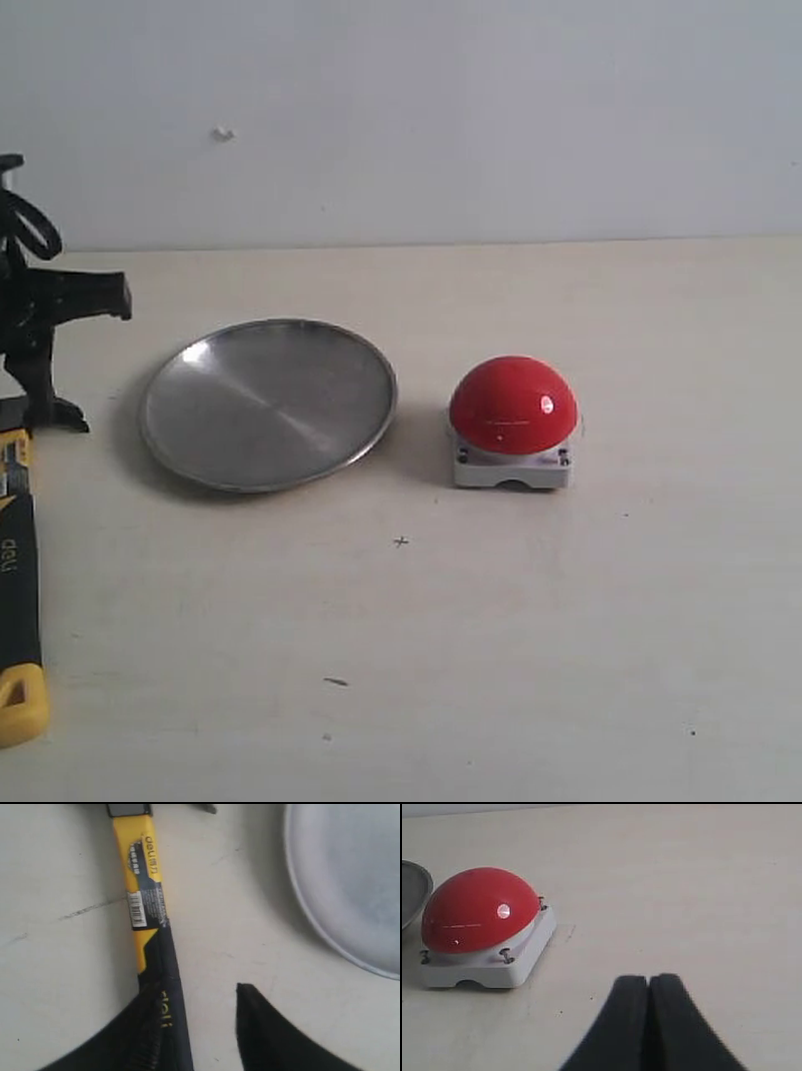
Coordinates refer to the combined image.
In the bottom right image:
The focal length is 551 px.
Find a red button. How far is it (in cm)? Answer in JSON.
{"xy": [478, 908], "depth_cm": 41.3}
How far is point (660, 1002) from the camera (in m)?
0.101
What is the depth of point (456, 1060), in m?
0.366
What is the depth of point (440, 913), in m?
0.421
